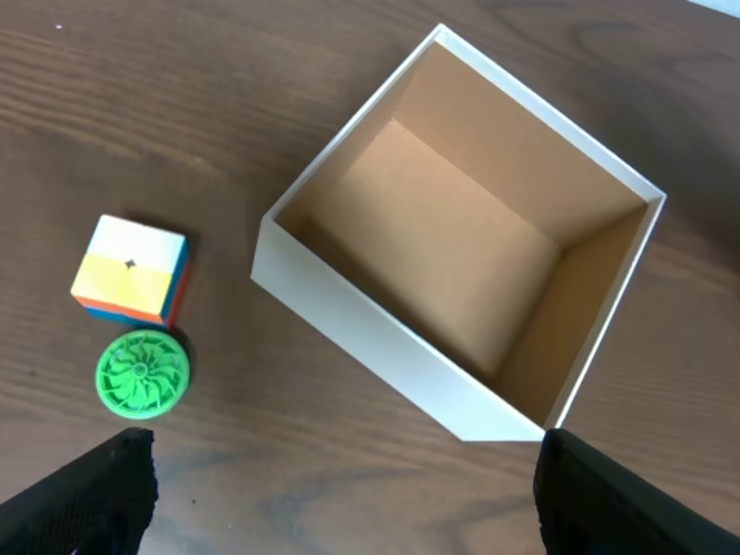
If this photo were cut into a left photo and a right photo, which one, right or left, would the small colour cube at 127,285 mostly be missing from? right
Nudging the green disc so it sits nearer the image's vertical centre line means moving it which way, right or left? right
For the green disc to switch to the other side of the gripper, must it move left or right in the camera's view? right
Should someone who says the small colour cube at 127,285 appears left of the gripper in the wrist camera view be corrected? no
